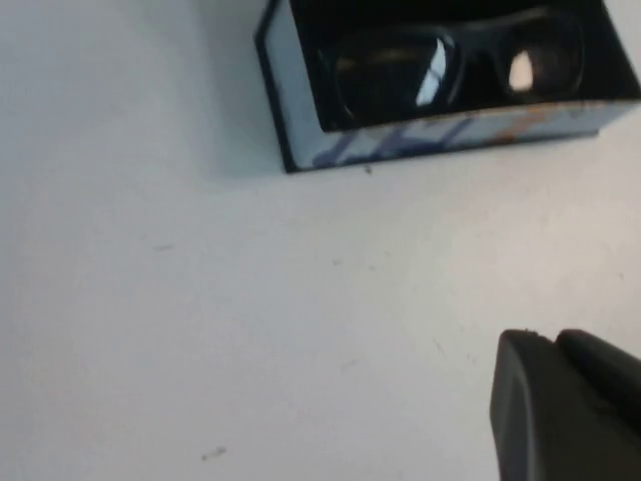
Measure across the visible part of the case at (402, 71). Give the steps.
Actual span ≈ 16.6 cm
Edges: (267, 88), (621, 44)
Span in pixels = √((621 − 267)² + (88 − 44)²) = 357 px
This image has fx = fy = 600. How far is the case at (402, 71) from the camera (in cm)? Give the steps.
Distance = focal length × actual span / span in pixels = 600 × 16.6 / 357 = 27.9 cm
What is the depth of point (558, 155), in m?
0.289
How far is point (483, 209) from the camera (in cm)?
26.8
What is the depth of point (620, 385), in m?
0.089
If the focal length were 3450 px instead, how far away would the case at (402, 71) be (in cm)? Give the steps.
Distance = focal length × actual span / span in pixels = 3450 × 16.6 / 357 = 160.4 cm
